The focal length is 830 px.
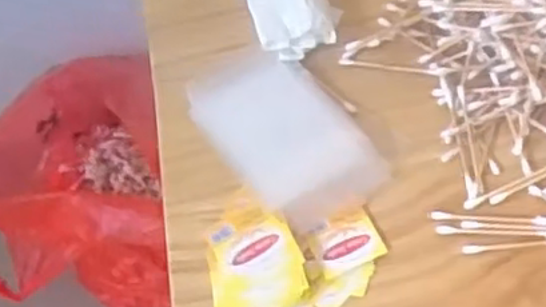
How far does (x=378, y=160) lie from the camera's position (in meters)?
0.496

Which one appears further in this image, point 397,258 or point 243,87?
point 243,87

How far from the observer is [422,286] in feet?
1.493

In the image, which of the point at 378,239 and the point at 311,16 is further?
the point at 311,16

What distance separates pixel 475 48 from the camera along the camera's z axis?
1.711 feet

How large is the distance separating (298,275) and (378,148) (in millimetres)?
102

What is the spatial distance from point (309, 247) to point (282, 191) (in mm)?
38

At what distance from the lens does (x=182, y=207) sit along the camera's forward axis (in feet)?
1.655

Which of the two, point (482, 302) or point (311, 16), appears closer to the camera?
point (482, 302)

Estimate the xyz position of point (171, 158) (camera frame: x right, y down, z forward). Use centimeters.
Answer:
(-6.3, 0.3, 53.4)

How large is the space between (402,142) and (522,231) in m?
0.094

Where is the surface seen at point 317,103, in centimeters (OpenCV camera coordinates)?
(2.8, -3.1, 51.8)

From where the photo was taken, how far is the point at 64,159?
1.111 metres

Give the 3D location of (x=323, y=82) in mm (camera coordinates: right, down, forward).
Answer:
(34, -47, 546)

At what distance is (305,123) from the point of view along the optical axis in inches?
20.14

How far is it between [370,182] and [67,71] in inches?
28.76

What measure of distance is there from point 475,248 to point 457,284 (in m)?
0.025

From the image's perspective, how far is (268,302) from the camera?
0.448 metres

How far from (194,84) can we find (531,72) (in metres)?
0.212

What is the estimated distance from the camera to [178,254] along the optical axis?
497 millimetres

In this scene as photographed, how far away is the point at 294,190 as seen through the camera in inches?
19.31
